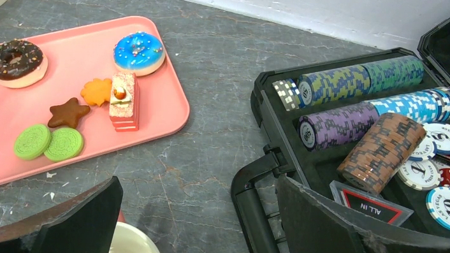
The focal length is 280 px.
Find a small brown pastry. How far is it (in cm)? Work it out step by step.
Position in the image: (68, 112)
Opposite edges: (50, 112), (87, 113)
Size in pixels = sqrt((87 - 50)^2 + (113 - 112)^2) = 37 px
Physical size ≈ 4.4 cm
Distance from the camera = focal length * physical size / size in pixels = 280 * 4.4 / 37 = 33.3 cm
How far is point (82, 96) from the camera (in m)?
0.34
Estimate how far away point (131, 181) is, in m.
0.30
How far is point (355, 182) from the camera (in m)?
0.25
